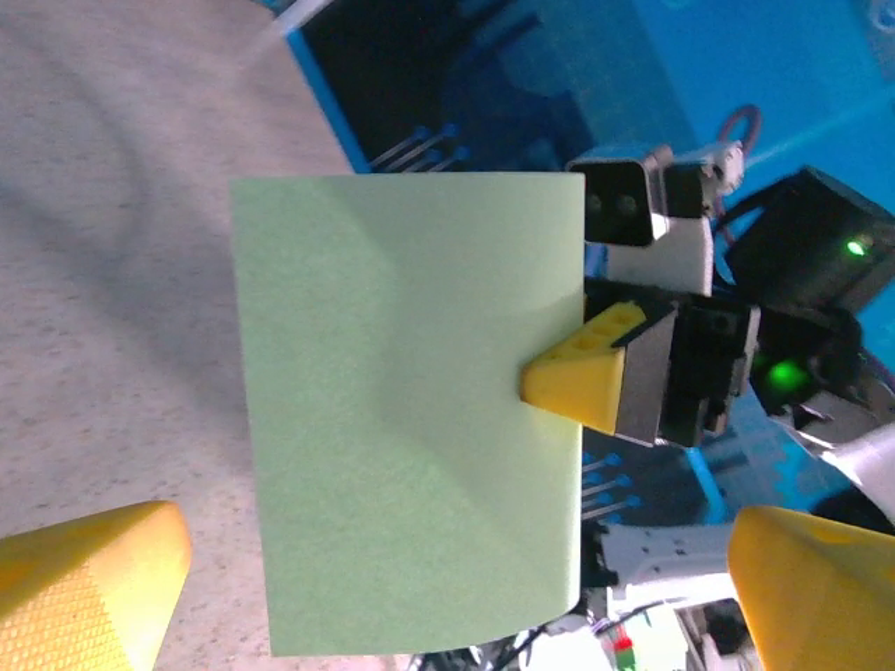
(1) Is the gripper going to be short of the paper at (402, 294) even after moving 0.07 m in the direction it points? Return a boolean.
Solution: True
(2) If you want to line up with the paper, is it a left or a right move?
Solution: left
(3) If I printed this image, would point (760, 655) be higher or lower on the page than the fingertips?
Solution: Lower
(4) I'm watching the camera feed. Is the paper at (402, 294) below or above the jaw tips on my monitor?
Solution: Above
